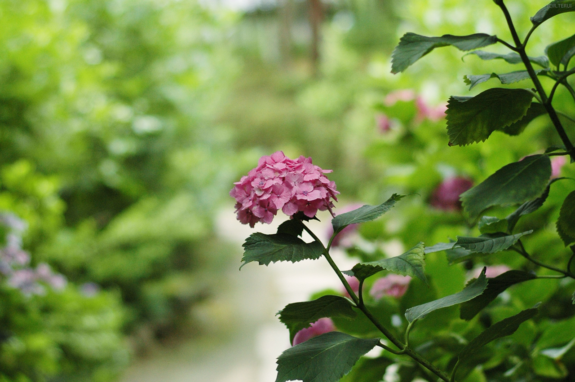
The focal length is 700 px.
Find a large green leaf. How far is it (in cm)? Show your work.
Position in the image: (427, 45)
Endpoints: (391, 55), (495, 35)
Size in pixels = sqrt((495 - 391)^2 + (55 - 35)^2) = 106 px
Real size ≈ 13.3 cm
Distance = focal length * real size / size in pixels = 700 * 13.3 / 106 = 87.8 cm
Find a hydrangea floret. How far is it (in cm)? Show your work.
Position in the image: (282, 189)
Endpoints: (232, 196), (334, 182)
Size in pixels = sqrt((334 - 232)^2 + (196 - 182)^2) = 103 px
Real size ≈ 13.3 cm
Distance = focal length * real size / size in pixels = 700 * 13.3 / 103 = 90.4 cm
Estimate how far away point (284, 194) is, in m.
0.886
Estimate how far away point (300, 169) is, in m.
0.920
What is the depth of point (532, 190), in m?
0.861
